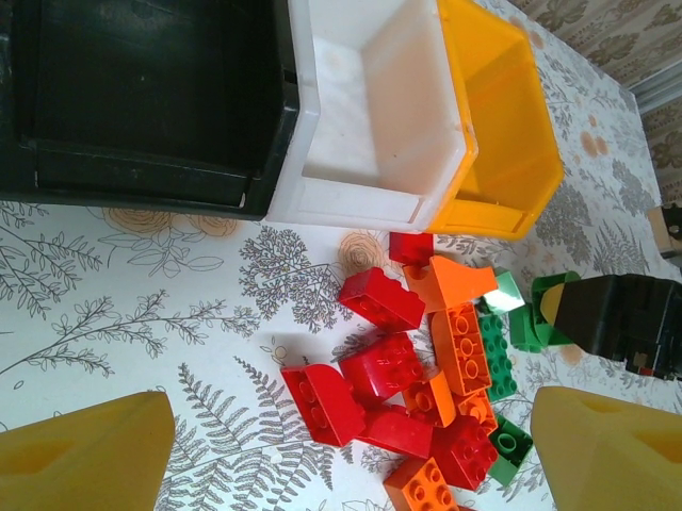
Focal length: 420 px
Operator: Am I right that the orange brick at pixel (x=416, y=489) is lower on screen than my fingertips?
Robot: Yes
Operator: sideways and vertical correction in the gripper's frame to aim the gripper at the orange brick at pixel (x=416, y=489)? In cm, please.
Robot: Right: 4.1 centimeters, down: 16.2 centimeters
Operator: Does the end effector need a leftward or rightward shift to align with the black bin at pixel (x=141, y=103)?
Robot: Left
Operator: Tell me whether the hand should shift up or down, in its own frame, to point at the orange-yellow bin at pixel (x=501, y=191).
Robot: Down
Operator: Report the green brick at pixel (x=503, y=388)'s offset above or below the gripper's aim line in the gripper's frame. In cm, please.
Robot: Down: 15.4 centimeters
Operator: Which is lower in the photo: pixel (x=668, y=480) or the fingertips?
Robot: Pixel (x=668, y=480)
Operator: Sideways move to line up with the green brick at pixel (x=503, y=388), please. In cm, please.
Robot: Right: 11.7 centimeters
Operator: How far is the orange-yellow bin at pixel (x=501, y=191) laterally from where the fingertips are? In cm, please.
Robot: Right: 14.0 centimeters
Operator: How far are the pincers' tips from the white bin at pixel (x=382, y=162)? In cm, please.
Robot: 25.8 centimeters
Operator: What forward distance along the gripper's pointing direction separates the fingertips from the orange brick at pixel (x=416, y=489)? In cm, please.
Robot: 9.2 centimeters
